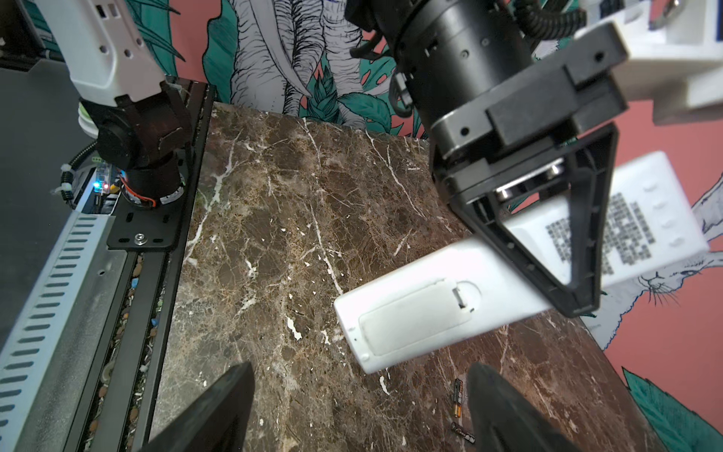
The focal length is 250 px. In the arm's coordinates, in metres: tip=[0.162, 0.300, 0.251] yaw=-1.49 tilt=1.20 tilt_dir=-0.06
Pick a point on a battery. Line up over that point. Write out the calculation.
Battery: at (458, 429)
Where the gripper would land: (282, 436)
Offset right in the image ≈ 0.217 m
Offset up in the image ≈ 0.008 m
Image right, in the arm's axes = (cos(yaw), sin(yaw)) = (cos(-1.49), sin(-1.49)) = (0.081, -0.997)
Image up, in the arm's axes = (-sin(yaw), cos(yaw)) = (0.997, 0.081)
Move = offset right * image right + offset up * image up = 0.217 * (0.081, -0.997) + 0.008 * (0.997, 0.081) = (0.026, -0.216) m
Goal = tip + move = (0.162, 0.300) + (0.026, -0.216) = (0.188, 0.084) m
Distance to move = sqrt(0.026^2 + (-0.216)^2) = 0.218 m
Already lined up (within 0.02 m)? 0.218 >= 0.02, so no
